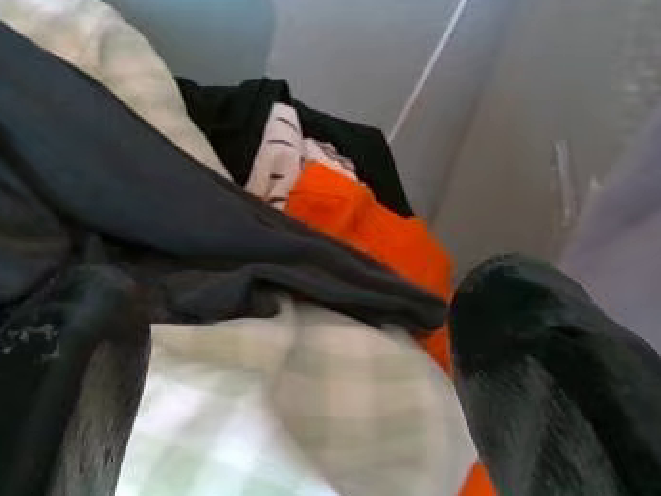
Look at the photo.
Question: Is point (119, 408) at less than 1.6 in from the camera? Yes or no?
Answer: No.

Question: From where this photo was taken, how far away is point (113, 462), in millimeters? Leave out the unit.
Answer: 88

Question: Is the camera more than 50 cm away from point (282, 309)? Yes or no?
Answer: No.

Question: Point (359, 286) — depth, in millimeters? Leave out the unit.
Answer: 273

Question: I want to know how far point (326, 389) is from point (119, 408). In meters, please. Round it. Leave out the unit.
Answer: 0.14

